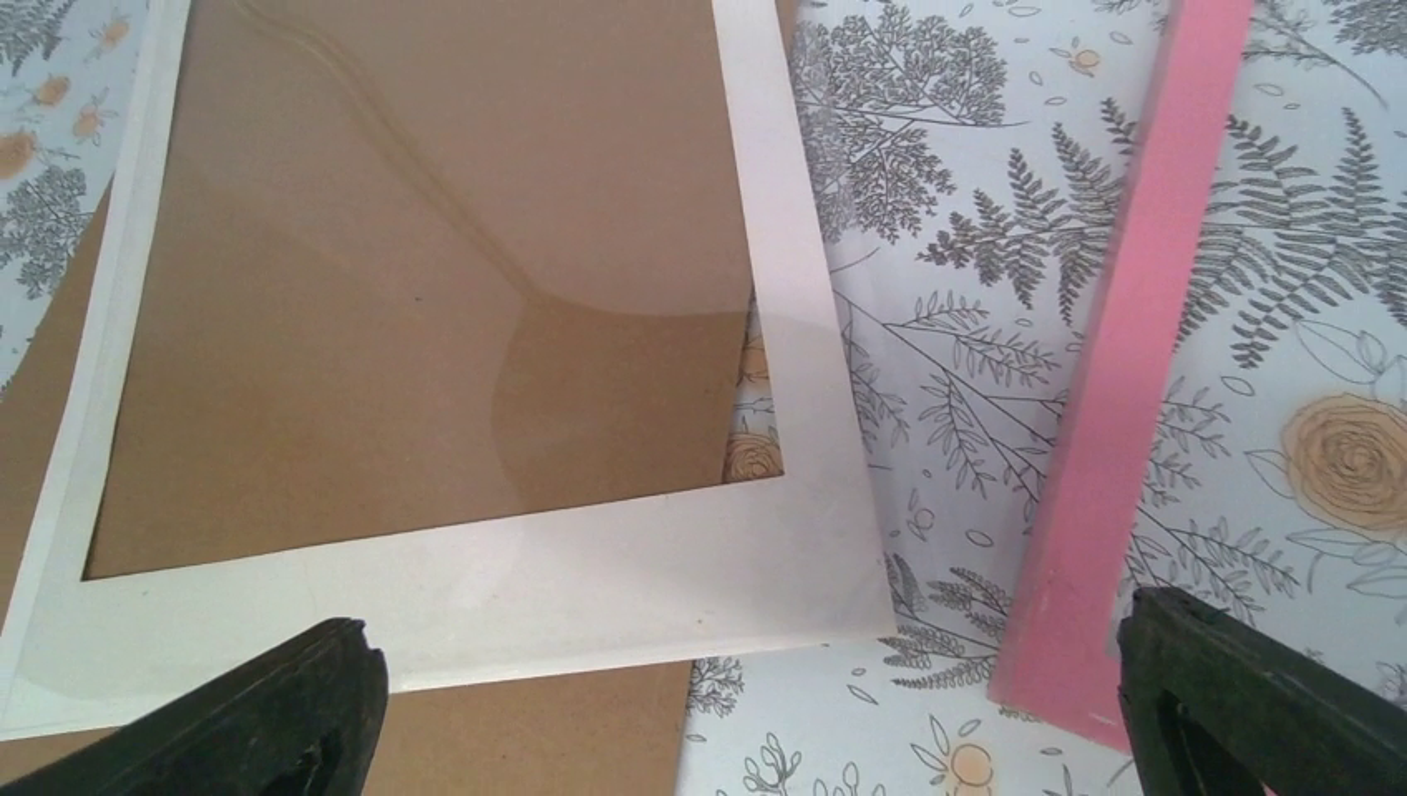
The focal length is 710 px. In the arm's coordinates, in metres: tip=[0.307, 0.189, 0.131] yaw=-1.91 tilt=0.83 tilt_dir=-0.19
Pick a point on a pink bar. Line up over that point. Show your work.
Pink bar: at (1057, 670)
Going straight down, the gripper lands at: (791, 673)
Error right in the picture ≈ 0.068 m
Error up in the picture ≈ 0.001 m
Picture right, in the arm's axes = (cos(yaw), sin(yaw)) = (cos(-1.91), sin(-1.91)) = (-0.333, -0.943)
Picture up, in the arm's axes = (-sin(yaw), cos(yaw)) = (0.943, -0.333)
Move = error right × picture right + error up × picture up = 0.068 × (-0.333, -0.943) + 0.001 × (0.943, -0.333) = (-0.022, -0.064) m
New position = tip + move = (0.307, 0.189) + (-0.022, -0.064) = (0.285, 0.125) m
Length of the move = √((-0.022)² + (-0.064)²) = 0.068 m
Lined up already (within 0.02 m)? 0.068 ≥ 0.02, so no
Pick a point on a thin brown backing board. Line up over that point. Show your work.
Thin brown backing board: at (437, 355)
Going straight down, the gripper lands at: (791, 673)
Error right in the picture ≈ -0.124 m
Error up in the picture ≈ 0.108 m
Picture right, in the arm's axes = (cos(yaw), sin(yaw)) = (cos(-1.91), sin(-1.91)) = (-0.333, -0.943)
Picture up, in the arm's axes = (-sin(yaw), cos(yaw)) = (0.943, -0.333)
Move = error right × picture right + error up × picture up = -0.124 × (-0.333, -0.943) + 0.108 × (0.943, -0.333) = (0.143, 0.081) m
New position = tip + move = (0.307, 0.189) + (0.143, 0.081) = (0.450, 0.270) m
Length of the move = √(0.143² + 0.081²) = 0.164 m
Lined up already (within 0.02 m)? 0.164 ≥ 0.02, so no
